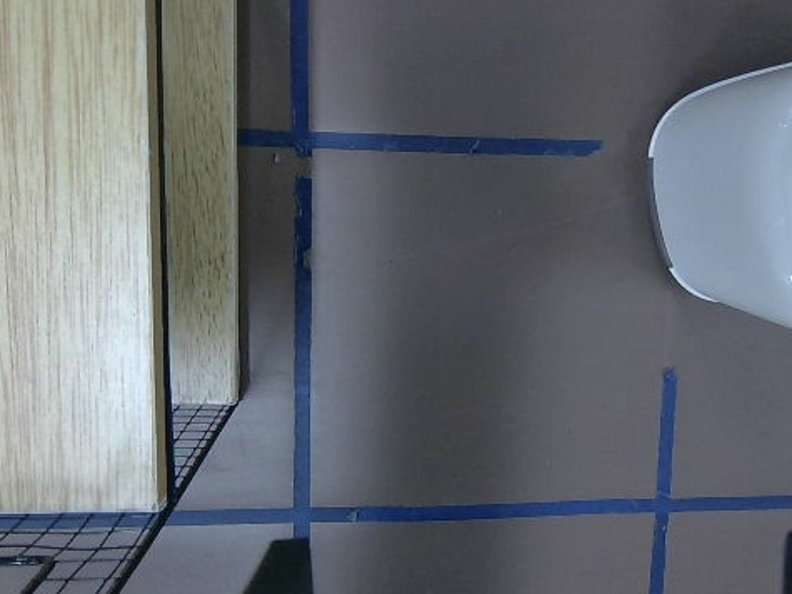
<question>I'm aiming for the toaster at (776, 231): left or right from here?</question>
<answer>Right</answer>
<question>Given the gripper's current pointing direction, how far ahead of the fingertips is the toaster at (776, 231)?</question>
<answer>Roughly 7.4 inches</answer>
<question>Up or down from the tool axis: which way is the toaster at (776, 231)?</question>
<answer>Up</answer>
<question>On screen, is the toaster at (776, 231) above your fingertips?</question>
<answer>Yes</answer>
